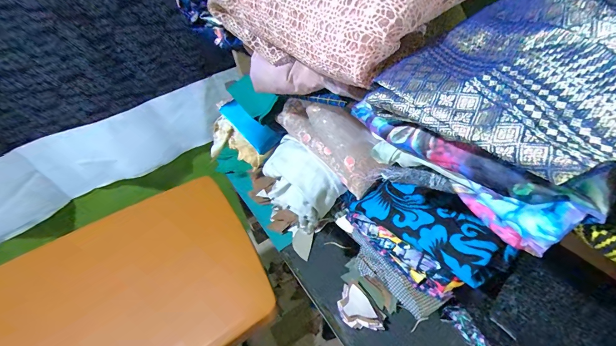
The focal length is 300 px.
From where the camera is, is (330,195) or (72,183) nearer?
(330,195)

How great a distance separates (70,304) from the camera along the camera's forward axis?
49.9cm

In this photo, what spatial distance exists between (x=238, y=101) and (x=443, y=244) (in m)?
0.479

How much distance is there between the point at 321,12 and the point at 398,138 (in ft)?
0.475

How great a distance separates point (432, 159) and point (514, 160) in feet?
0.268

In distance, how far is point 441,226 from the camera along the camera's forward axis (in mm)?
340

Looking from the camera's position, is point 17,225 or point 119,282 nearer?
point 119,282

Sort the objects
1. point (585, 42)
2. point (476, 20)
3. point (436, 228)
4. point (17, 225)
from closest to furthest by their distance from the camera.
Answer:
point (585, 42) < point (476, 20) < point (436, 228) < point (17, 225)

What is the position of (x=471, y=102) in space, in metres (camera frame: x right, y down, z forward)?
(0.111, -0.048, 0.201)

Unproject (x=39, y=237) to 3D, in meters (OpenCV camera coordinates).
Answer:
(-0.909, 0.219, 1.006)

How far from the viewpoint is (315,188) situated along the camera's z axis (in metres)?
0.520

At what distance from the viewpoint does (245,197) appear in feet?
3.178

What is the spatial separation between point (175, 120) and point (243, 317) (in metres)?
0.685

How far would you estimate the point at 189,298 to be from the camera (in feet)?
2.118

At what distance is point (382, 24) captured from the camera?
25.2cm

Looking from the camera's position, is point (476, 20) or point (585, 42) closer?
point (585, 42)

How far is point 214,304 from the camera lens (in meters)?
0.677

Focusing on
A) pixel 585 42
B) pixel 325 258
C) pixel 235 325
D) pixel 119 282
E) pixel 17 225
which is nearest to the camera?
pixel 585 42

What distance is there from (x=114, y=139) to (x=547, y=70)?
1096 millimetres

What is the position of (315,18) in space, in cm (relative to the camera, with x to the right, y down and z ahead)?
(0.8, -15.4, 29.6)

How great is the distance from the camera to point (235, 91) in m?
0.630

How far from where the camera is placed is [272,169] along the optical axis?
569 millimetres

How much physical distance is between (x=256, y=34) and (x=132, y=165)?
882 mm
